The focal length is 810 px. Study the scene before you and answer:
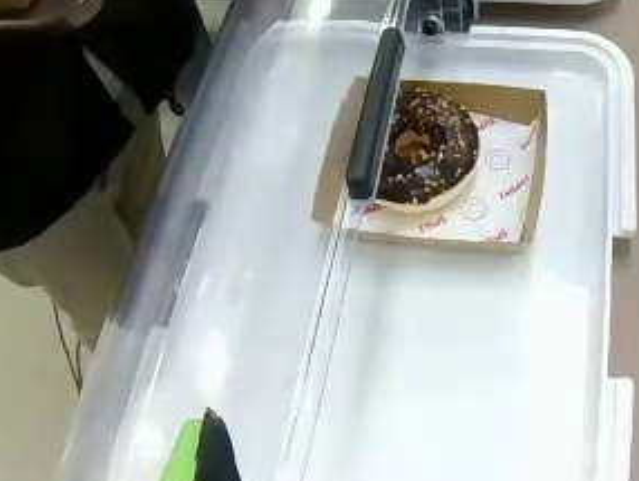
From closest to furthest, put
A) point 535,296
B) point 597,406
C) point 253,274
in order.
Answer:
point 253,274 → point 597,406 → point 535,296

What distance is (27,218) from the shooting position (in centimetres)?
78.2

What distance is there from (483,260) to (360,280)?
81 millimetres

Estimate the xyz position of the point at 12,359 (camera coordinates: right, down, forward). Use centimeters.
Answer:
(-63.7, 25.0, 159.3)

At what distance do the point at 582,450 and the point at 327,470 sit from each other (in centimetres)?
14.9

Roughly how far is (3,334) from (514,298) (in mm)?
1383

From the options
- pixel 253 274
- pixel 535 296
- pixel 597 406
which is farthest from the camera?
pixel 535 296

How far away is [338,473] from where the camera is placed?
0.47 metres

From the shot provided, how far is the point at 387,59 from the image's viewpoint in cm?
36.5

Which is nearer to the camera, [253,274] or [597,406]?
[253,274]

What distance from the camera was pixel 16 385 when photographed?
155.8 centimetres

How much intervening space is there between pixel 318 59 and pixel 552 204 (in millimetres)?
221

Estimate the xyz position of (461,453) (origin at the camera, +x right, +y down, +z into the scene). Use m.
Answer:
(0.081, 0.125, 0.460)

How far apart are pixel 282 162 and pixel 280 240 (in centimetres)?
4.1

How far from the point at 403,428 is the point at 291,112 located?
0.682 ft

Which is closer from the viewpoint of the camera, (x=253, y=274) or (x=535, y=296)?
(x=253, y=274)

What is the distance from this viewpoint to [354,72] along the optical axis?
1.251 feet

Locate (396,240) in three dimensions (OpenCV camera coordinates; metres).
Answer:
(0.050, 0.000, 0.527)

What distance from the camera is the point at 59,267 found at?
88.1 centimetres

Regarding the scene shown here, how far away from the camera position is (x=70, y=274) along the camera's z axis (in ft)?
2.95

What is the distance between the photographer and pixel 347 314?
1.708 ft

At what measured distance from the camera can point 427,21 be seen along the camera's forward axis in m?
0.59

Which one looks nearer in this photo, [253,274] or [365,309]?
[253,274]
